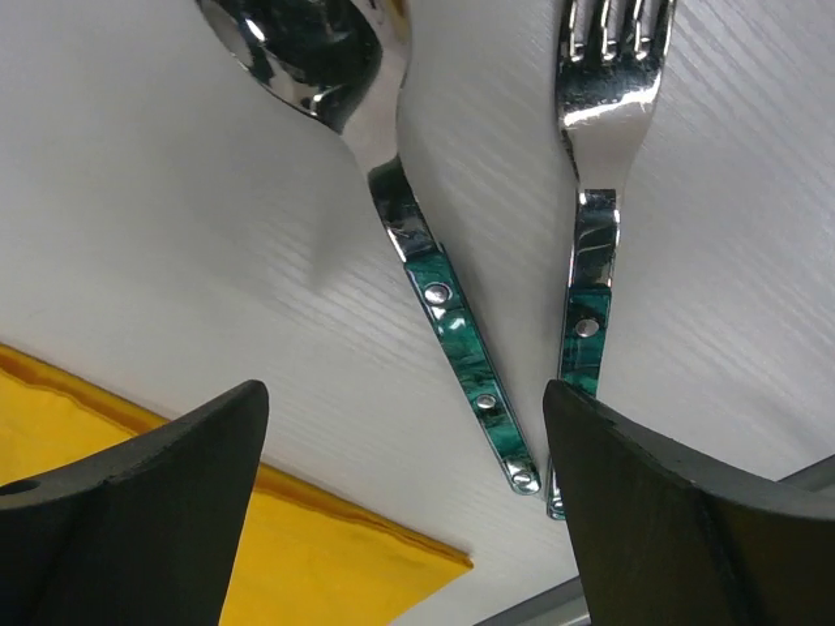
### Is the fork seen at (607, 85) found on the right side of the jaws from the camera's view? (Y/N)
Y

### How much reach is still needed along the approach axis to get level with the fork seen at (607, 85), in inches?
1.4

